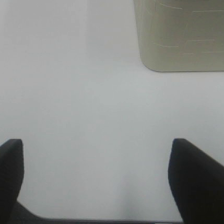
Is the beige bin at (200, 23) still farther away than 50 centimetres along the line the tool tip is pointing? Return JSON.

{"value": false}

From the jaws, how far left or right is the beige bin at (200, 23) (centimetres)? A rough figure will do. Return JSON. Count right as positive.

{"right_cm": 13}

In the camera on the hand, the beige bin at (200, 23) is how much up or down from the gripper center line (centimetres)? A rough figure will do. Return JSON. Count down as positive.

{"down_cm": -3}

